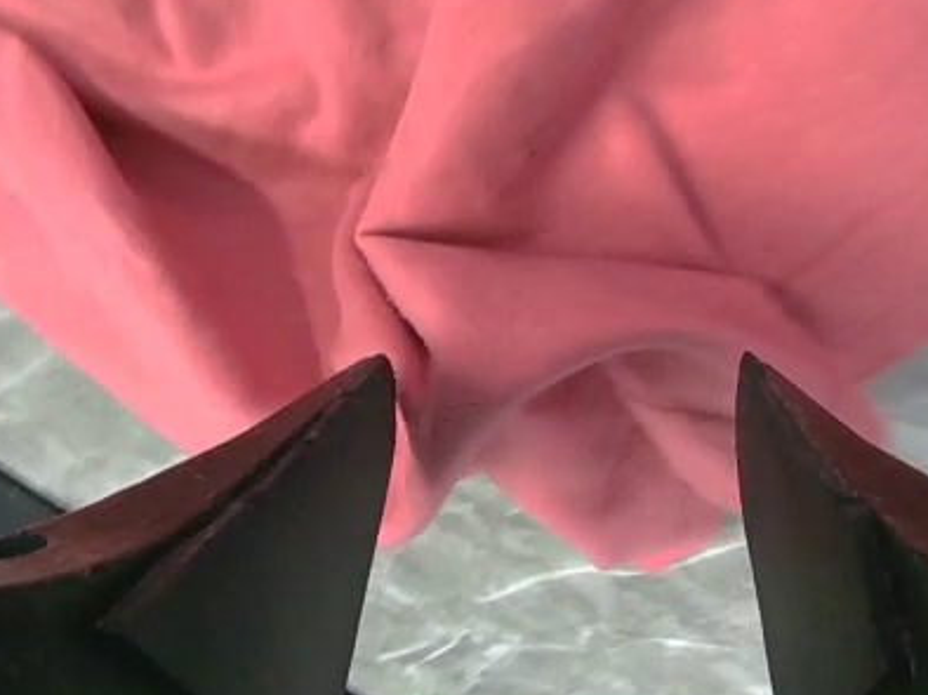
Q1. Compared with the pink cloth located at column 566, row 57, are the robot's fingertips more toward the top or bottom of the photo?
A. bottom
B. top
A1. A

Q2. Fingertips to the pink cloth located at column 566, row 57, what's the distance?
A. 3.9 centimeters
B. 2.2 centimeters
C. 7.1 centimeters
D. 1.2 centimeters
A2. C

